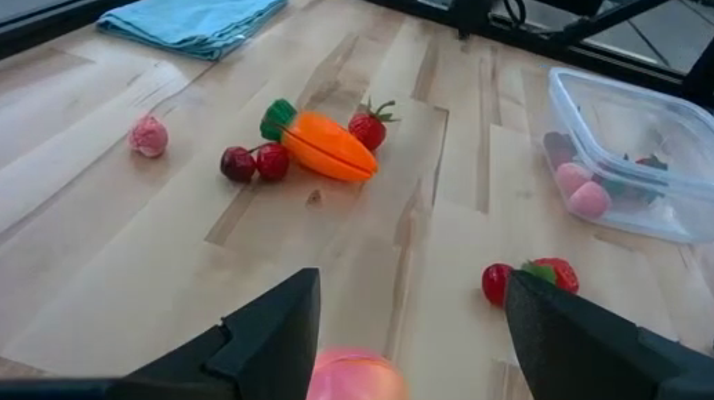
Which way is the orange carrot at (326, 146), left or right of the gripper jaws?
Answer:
left
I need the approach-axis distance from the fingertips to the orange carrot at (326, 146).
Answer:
9.2 inches
